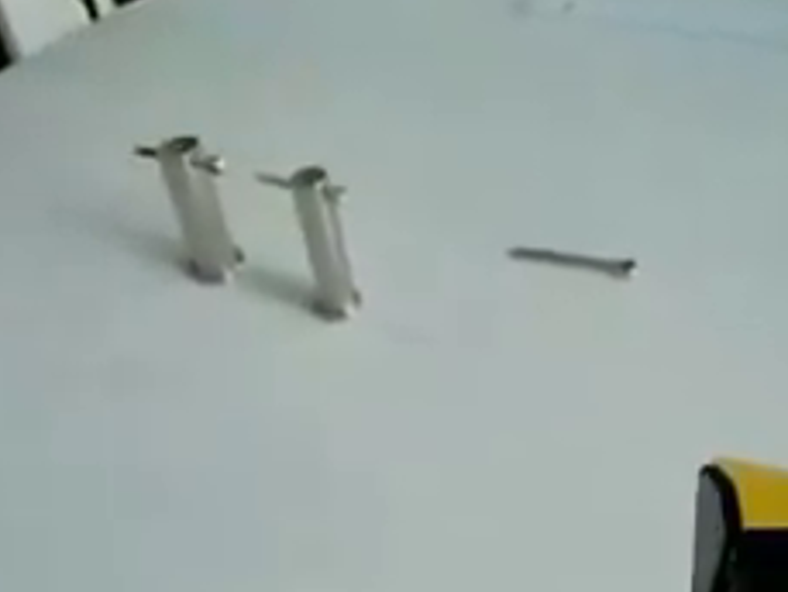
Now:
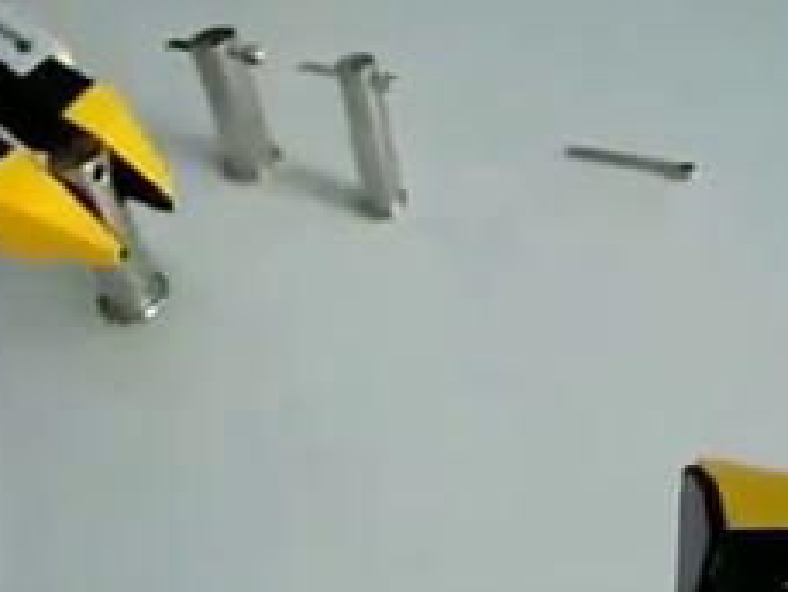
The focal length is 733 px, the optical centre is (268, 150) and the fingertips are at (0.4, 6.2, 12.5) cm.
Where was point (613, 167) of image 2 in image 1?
[558, 266]
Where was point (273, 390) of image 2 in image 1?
[235, 479]
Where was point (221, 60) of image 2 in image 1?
[186, 169]
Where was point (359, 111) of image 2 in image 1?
[313, 222]
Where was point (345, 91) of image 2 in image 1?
[299, 203]
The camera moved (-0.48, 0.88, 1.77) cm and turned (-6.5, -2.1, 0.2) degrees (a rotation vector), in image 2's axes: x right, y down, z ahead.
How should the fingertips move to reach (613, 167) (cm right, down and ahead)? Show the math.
Same point in image 1: (558, 266)
Lens distortion: too large to triangulate
Depth by eye ≈ 25.9 cm
Right of the camera ≈ 13.2 cm
Down from the camera ≈ 0.6 cm
Offset = (right, down, depth) - fingertips = (13.2, 0.6, 25.9) - (0.4, 6.2, 12.5) = (12.8, -5.6, 13.4) cm
Is that point where the fingertips would close? no
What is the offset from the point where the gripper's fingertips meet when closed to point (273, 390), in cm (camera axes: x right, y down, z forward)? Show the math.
Same point in image 1: (235, 479)
Lens distortion: too large to triangulate
Depth by eye ≈ 21.8 cm
Right of the camera ≈ 0.2 cm
Down from the camera ≈ 7.4 cm
Offset = (right, down, depth) - fingertips = (0.2, 7.4, 21.8) - (0.4, 6.2, 12.5) = (-0.2, 1.2, 9.3) cm
Is that point where the fingertips would close? no
